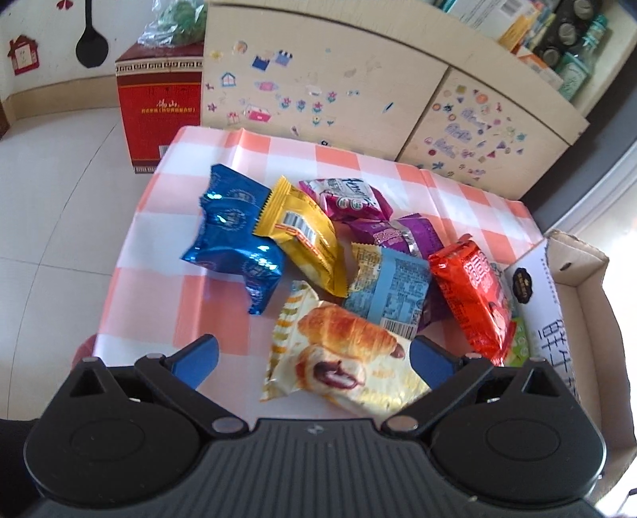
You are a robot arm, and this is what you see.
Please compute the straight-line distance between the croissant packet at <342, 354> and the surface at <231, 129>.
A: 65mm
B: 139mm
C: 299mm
C: 299mm

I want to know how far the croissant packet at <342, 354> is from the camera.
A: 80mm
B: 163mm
B: 163mm

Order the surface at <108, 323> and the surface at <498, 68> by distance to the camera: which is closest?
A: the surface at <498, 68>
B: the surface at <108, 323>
B: the surface at <108, 323>

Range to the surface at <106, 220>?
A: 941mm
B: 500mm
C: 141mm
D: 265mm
B: 500mm

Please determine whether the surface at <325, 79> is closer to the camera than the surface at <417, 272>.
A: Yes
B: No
B: No

